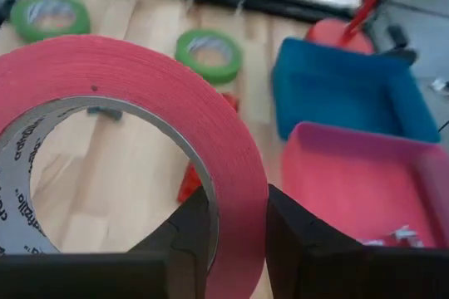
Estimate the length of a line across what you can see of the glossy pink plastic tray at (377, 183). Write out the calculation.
True span ≈ 15.5 cm
Opposite edges: (372, 239), (389, 136)
Apparent span = √((389 − 372)² + (239 − 136)²) = 104 px
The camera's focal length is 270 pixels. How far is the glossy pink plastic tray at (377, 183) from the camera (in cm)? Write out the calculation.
Distance = focal length × true span / apparent span = 270 × 15.5 / 104 = 40.2 cm
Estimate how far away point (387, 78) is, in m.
0.525
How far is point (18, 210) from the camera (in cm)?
9.9
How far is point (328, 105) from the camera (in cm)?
50.4
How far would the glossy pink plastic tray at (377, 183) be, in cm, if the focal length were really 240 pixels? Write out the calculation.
Distance = focal length × true span / apparent span = 240 × 15.5 / 104 = 35.8 cm
